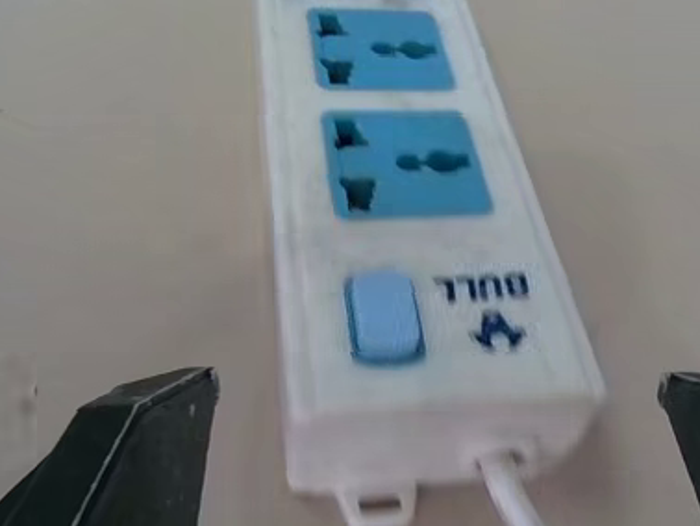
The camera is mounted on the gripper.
* **foreground pick, pixel (528, 302) vs pixel (460, 102):** pixel (528, 302)
* **pixel (221, 217) depth estimate (inches):** 8.0
* **true distance pixel (543, 402) to pixel (482, 245) (inches):** 1.4
* **less depth (pixel (543, 402) vs pixel (686, 388)):** pixel (686, 388)
* **camera-to-pixel (482, 232) distance (inches):** 5.9
* **pixel (482, 245) camera distance (inches):** 5.8
* **range pixel (686, 388) to pixel (460, 102) (inches):** 3.9
* **real distance pixel (528, 302) to pixel (221, 217) (inches):** 3.8
